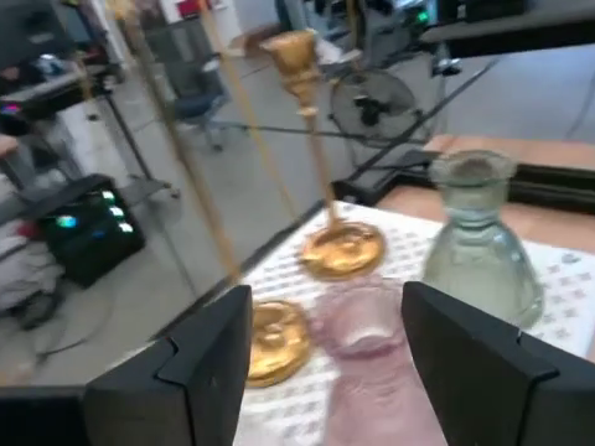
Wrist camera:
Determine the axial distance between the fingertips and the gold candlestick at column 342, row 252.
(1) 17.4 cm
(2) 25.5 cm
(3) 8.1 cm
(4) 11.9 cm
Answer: (1)
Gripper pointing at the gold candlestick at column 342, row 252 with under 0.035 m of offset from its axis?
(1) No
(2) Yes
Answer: (1)
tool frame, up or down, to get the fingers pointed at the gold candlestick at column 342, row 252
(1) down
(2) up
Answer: (1)
